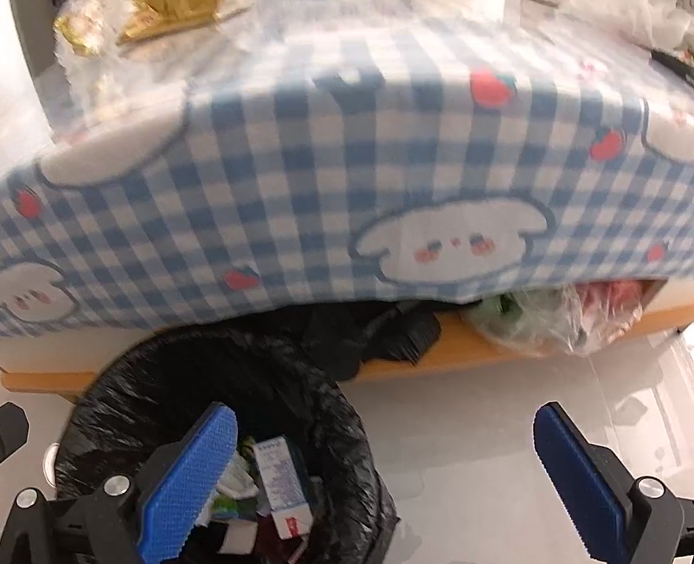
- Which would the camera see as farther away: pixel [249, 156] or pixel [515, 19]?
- Pixel [515, 19]
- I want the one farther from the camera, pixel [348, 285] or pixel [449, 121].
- Pixel [348, 285]
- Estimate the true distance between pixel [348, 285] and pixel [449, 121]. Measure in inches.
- 5.1 inches
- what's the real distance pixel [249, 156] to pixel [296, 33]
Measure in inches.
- 4.7 inches
